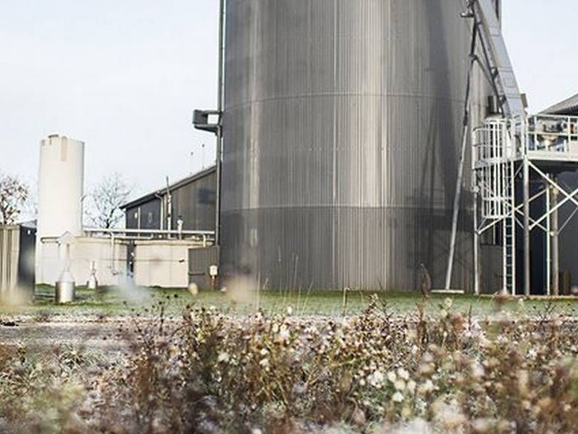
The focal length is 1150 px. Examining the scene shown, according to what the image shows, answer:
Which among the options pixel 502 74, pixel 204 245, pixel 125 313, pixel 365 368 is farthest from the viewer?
pixel 204 245

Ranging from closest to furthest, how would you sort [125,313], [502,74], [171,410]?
[171,410]
[125,313]
[502,74]

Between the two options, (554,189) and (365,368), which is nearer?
(365,368)

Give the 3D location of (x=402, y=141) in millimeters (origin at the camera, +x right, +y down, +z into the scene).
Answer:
(2974, -1998, 30133)

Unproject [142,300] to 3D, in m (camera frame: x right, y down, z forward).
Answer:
(-2.54, 1.44, 19.84)

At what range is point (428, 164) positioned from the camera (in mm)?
30276

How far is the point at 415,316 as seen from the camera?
40.0ft

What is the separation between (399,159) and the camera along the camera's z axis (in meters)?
30.0

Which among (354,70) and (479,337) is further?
(354,70)

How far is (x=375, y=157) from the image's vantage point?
3002 cm

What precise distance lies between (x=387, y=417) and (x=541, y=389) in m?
0.73

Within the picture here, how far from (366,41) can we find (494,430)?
1039 inches

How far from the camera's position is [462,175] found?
29941 millimetres

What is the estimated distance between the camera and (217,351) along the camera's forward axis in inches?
263

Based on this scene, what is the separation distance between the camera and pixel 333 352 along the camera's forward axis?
680 centimetres

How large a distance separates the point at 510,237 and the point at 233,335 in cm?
2531

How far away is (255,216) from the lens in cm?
3152

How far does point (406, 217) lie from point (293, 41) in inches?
223

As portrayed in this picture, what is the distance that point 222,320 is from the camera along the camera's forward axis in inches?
288

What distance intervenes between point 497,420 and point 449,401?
49.4 inches

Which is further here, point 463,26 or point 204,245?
point 204,245

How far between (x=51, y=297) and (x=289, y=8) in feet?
39.5

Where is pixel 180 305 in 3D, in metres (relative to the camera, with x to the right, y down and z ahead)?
(-1.61, 1.32, 17.12)
